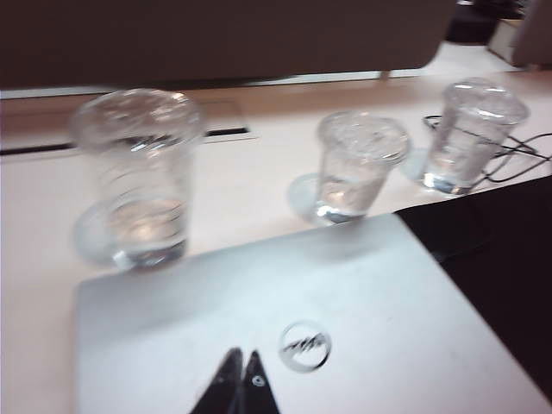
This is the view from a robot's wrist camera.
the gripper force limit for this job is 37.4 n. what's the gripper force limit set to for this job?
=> it's set to 37.4 n.
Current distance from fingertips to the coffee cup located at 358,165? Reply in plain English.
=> My estimate: 29.9 centimeters.
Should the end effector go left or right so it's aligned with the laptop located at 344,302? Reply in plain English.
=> Right, that's it.
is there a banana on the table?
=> no, there isn't
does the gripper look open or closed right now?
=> the gripper looks closed, or very nearly so.
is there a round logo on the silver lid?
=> yes, there is
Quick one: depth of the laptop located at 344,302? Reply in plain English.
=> Close to 34.6 centimeters.
